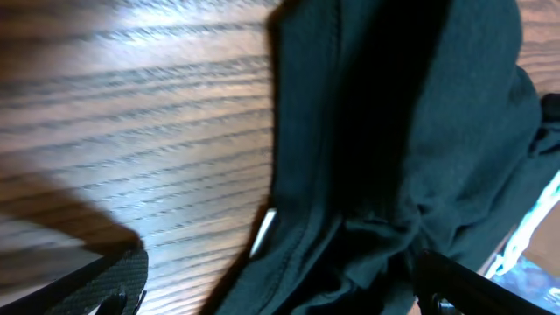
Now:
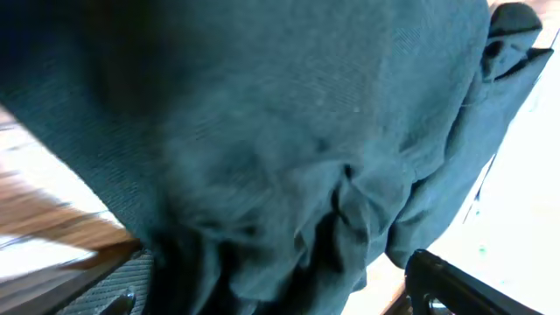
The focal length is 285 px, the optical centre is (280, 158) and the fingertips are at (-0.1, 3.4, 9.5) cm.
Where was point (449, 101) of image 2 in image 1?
[501, 170]
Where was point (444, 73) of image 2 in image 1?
[500, 152]
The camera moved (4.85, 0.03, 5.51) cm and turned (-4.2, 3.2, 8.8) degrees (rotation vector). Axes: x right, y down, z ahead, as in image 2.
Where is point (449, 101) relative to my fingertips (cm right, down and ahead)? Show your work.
In image 1: (501, 170)
Lens distortion: small, but there's too little parallax to triangulate reliably
Depth ≈ 15.0 cm
Right of the camera = (x − centre x) × depth ÷ focal length = (449 − 280) × 15.0 ÷ 285 = 8.9 cm
Down from the camera = (y − centre y) × depth ÷ focal length = (101 − 158) × 15.0 ÷ 285 = -3.0 cm
Offset = (right, down, depth) − fingertips = (8.9, -3.0, 15.0) − (-0.1, 3.4, 9.5) = (9.0, -6.4, 5.5) cm
Would the fingertips close on that exact spot? no
